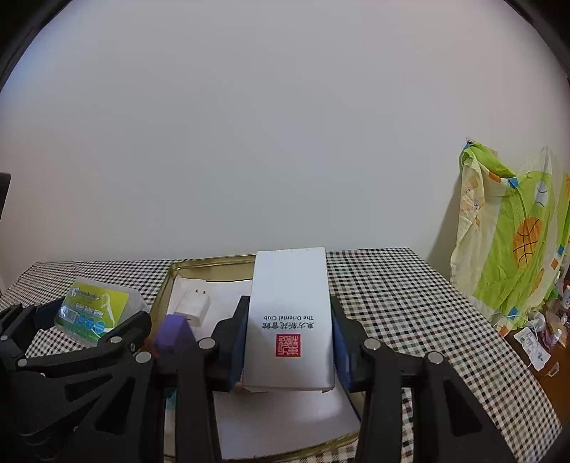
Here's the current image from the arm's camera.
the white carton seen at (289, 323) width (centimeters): 4.1
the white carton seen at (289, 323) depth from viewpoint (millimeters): 101
